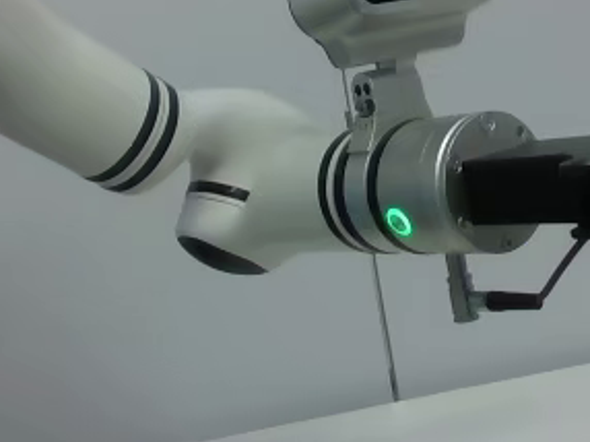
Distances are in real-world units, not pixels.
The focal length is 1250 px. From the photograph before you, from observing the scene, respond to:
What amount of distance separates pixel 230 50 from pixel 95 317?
8.33 inches

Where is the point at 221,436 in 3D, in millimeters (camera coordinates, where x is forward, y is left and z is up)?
(913, 53, -156)

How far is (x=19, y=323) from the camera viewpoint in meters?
0.893

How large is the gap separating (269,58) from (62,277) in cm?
21.2

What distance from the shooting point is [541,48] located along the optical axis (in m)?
0.889

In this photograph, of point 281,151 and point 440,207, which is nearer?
point 440,207

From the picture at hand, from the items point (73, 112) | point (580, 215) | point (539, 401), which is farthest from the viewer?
point (539, 401)

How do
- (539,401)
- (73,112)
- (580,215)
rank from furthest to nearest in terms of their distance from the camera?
(539,401), (73,112), (580,215)

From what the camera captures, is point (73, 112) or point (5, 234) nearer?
point (73, 112)

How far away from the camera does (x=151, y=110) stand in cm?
57.9

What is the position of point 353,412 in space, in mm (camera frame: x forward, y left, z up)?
(884, -42, -135)

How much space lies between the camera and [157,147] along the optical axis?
58.6 cm

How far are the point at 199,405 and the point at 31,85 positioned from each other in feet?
1.366

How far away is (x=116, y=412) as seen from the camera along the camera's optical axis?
0.907 metres

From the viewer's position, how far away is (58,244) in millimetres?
887

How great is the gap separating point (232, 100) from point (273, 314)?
1.056 feet

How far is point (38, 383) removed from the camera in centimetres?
90.0

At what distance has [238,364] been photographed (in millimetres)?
909

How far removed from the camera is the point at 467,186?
0.507 metres

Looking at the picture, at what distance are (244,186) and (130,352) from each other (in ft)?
1.084

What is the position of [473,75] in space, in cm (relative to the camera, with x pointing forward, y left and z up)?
(88.8, -12.8, 10.4)

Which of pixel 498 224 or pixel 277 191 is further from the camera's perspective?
pixel 277 191

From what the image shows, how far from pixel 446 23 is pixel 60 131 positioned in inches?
7.01
